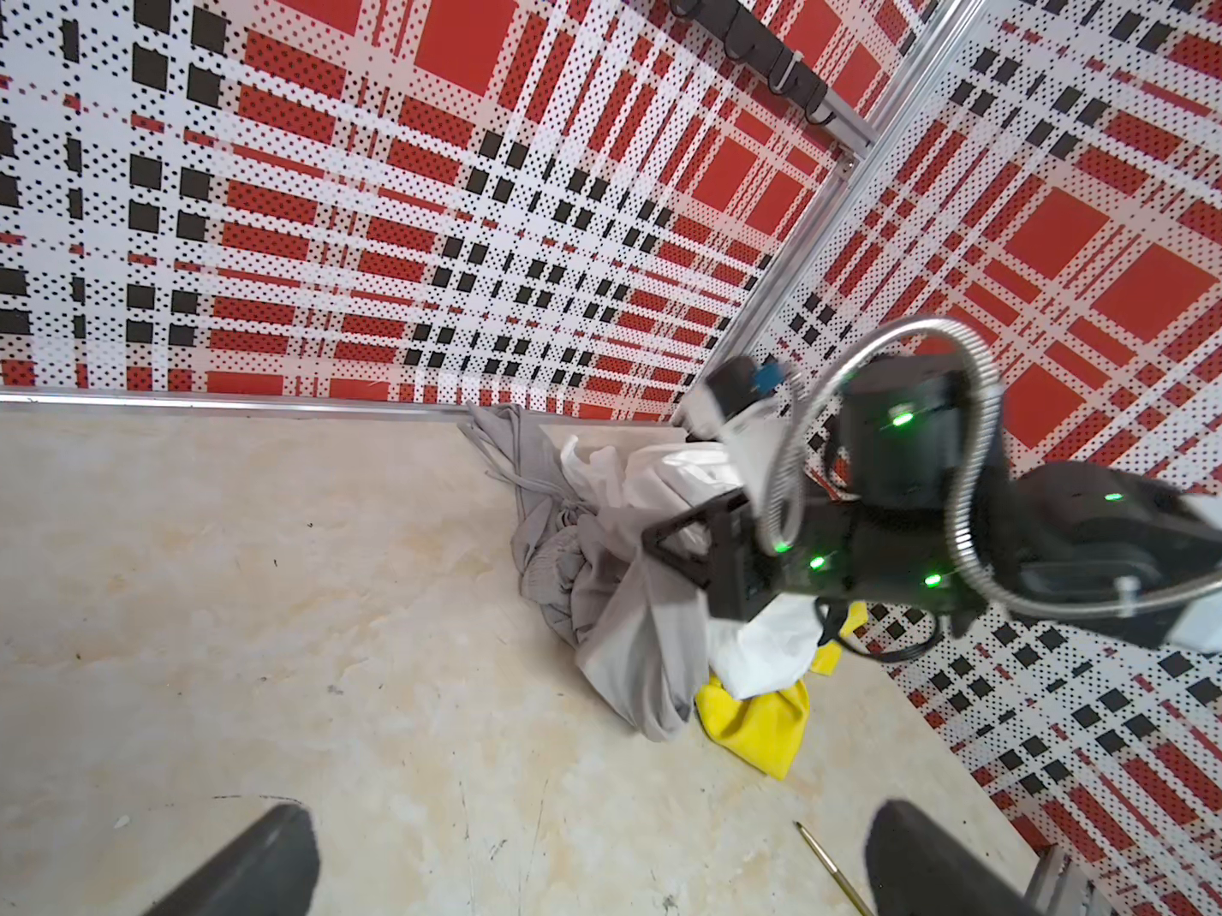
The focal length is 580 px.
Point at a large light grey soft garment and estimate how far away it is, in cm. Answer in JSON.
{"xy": [621, 604], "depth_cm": 48.5}
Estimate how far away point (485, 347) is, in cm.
72.3
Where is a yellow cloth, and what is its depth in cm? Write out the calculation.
Pixel: (759, 729)
Edge pixels: (703, 725), (804, 730)
Size in the image = sqrt((804 - 703)^2 + (730 - 725)^2) = 101 px
Real size: about 10.0 cm
Distance = focal length * real size / size in the image = 580 * 10.0 / 101 = 57.4 cm
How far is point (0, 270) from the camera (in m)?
0.422
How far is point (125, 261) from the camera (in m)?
0.459
